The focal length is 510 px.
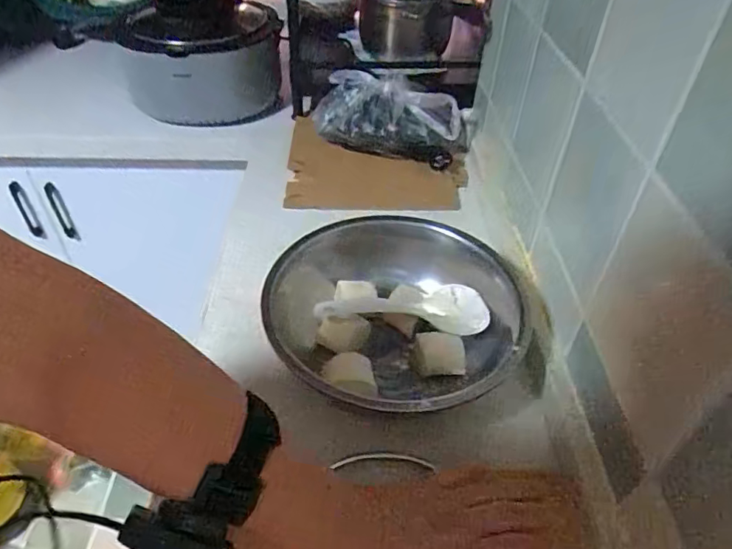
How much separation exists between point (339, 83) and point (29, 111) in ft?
3.146

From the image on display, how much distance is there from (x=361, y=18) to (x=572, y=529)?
103.5 cm

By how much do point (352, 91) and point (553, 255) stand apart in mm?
423

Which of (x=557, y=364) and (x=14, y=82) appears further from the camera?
(x=14, y=82)

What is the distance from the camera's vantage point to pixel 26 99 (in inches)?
51.47

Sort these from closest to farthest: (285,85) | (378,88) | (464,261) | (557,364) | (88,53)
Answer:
(557,364), (464,261), (378,88), (285,85), (88,53)

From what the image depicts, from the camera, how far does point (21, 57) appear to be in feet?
4.170

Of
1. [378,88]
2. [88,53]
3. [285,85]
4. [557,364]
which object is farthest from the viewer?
[88,53]

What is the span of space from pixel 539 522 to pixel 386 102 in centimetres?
62.3

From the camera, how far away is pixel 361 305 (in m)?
0.539

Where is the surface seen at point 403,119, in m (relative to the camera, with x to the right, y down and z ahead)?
(0.059, -0.246, 0.815)

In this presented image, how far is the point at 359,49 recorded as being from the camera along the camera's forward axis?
1033 millimetres

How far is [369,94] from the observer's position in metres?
0.805

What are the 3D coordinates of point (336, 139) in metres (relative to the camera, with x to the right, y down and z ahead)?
(-0.048, -0.226, 0.854)

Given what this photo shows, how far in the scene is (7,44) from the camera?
1265 millimetres

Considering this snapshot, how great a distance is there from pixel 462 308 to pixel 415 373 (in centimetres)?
9.0

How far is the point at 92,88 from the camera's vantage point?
48.54 inches

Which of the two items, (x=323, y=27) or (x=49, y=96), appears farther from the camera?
(x=49, y=96)

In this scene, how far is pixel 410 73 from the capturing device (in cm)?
92.3

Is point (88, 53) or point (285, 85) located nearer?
point (285, 85)

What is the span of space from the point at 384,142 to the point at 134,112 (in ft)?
2.337

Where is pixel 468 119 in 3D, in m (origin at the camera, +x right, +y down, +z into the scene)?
(0.183, -0.275, 0.921)

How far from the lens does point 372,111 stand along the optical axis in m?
0.822
